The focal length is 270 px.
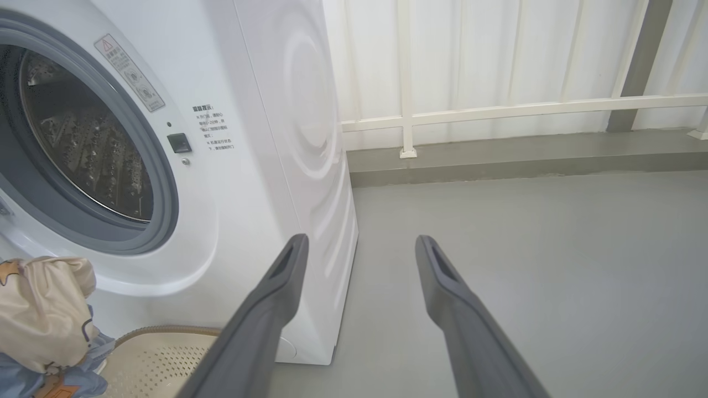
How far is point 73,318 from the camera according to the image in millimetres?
292

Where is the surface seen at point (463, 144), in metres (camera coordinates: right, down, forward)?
(0.505, -0.351, 1.243)

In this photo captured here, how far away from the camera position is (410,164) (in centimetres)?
113.2

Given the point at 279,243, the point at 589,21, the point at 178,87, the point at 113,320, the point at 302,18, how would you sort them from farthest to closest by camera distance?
the point at 589,21 → the point at 113,320 → the point at 302,18 → the point at 279,243 → the point at 178,87

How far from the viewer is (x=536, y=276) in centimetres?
65.3

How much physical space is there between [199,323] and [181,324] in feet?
0.145

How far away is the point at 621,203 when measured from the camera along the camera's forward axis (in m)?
0.822

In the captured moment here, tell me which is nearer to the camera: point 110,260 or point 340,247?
point 110,260

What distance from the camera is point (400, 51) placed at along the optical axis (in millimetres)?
1004

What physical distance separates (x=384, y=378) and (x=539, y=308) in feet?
1.218

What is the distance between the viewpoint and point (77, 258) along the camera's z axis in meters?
0.338

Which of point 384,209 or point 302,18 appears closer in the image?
point 302,18

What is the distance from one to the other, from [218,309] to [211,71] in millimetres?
372

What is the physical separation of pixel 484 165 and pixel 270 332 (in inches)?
44.68

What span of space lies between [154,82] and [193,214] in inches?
6.54

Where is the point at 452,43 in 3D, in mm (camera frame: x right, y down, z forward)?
(375, -665, 1006)

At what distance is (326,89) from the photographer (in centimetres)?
56.1

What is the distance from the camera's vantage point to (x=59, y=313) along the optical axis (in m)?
0.286

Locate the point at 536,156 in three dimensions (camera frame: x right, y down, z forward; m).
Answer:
(0.703, -0.248, 1.026)

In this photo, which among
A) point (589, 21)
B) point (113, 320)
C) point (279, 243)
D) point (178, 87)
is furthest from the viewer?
point (589, 21)

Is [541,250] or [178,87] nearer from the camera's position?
[178,87]

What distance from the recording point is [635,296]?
0.562 meters

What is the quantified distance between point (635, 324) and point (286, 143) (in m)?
0.737
